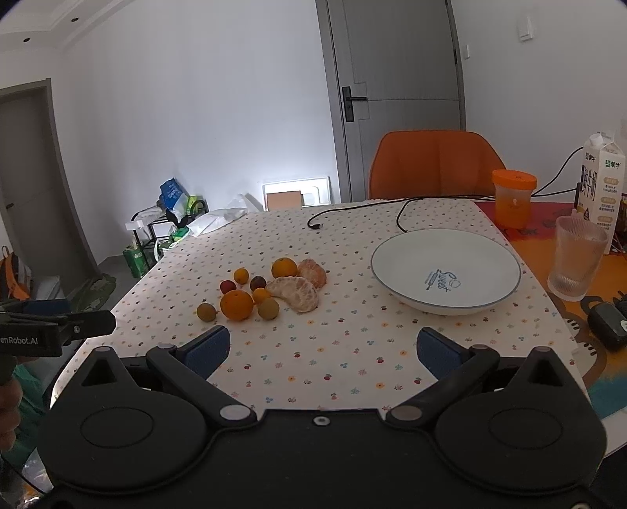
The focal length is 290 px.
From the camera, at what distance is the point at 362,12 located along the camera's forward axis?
4.362ft

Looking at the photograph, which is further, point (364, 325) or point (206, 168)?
point (206, 168)

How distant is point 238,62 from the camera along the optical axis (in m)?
1.55

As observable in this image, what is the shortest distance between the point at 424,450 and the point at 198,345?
8.7 centimetres

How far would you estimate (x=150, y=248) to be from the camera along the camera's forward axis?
211.7 cm

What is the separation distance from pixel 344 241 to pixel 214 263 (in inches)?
9.77

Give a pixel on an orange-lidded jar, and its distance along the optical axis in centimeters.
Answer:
(513, 198), 47.9 centimeters

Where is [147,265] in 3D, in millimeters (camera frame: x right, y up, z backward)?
(-1443, -51, -2120)

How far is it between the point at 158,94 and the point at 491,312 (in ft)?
7.63

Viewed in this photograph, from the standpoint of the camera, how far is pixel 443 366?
99 mm

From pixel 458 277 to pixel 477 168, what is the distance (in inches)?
24.74

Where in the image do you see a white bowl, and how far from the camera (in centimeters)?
(446, 270), 40.0 centimeters

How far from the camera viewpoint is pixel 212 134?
71.04 inches

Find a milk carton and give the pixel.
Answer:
(602, 184)

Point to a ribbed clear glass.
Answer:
[575, 262]

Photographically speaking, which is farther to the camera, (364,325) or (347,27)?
(347,27)

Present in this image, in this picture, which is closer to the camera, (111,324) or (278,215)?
(111,324)

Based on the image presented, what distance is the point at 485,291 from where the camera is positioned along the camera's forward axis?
1.104ft

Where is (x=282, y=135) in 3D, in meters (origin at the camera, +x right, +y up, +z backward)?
(-0.259, 0.810, -1.785)

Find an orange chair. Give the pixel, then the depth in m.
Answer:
(435, 165), 0.871 m

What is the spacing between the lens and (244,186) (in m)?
1.98

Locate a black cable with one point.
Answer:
(397, 221)

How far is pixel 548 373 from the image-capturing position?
0.206 ft
